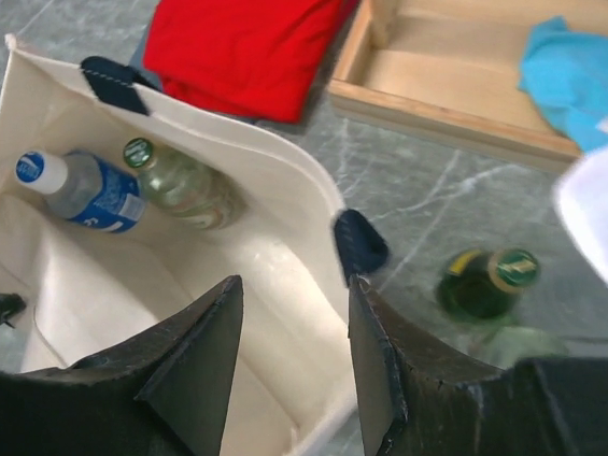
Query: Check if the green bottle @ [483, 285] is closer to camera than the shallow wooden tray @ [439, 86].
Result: Yes
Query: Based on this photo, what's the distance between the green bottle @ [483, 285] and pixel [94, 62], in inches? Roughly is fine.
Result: 12 inches
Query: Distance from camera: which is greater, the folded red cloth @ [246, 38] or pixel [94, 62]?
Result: The folded red cloth @ [246, 38]
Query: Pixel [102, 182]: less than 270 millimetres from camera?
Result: No
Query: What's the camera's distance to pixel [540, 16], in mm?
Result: 486 millimetres
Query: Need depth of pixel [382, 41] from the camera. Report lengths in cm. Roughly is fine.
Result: 50 centimetres
